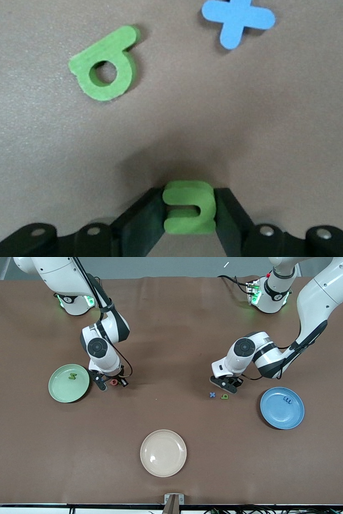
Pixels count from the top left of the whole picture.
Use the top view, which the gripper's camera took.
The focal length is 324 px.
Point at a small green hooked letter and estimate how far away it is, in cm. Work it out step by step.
Location: (189, 206)
Endpoints: (189, 180), (189, 234)
Size in pixels = 234 - 180 = 54 px
Actual size ~ 2.4 cm
Distance from the camera = focal length * actual size / size in pixels = 324 * 2.4 / 54 = 14.4 cm
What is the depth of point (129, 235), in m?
0.12
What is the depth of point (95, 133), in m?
0.15
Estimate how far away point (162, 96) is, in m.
0.14
